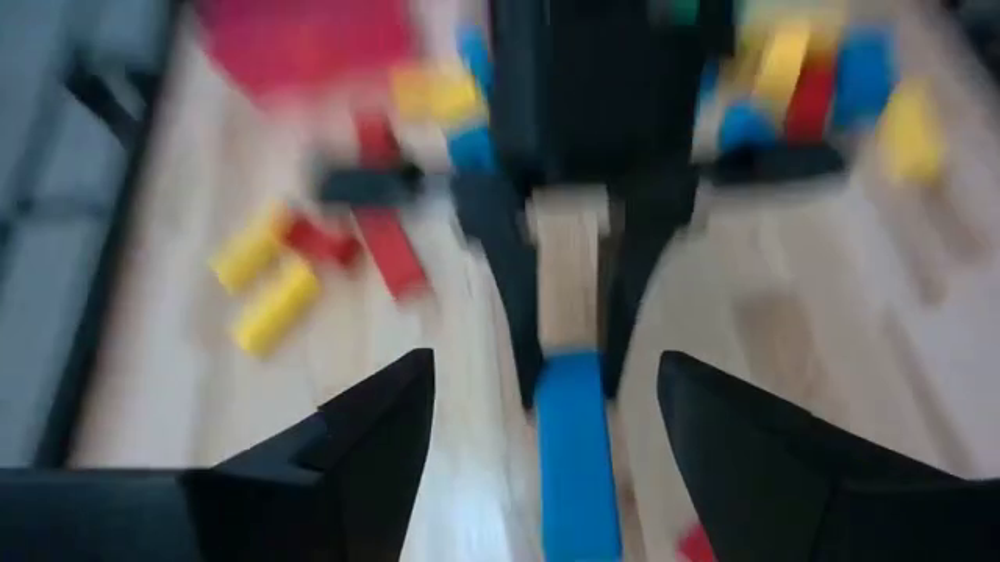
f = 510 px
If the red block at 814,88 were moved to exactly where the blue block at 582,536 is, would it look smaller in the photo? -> No
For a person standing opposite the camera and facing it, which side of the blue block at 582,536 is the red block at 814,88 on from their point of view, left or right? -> Left
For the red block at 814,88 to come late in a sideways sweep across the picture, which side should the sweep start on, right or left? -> Left
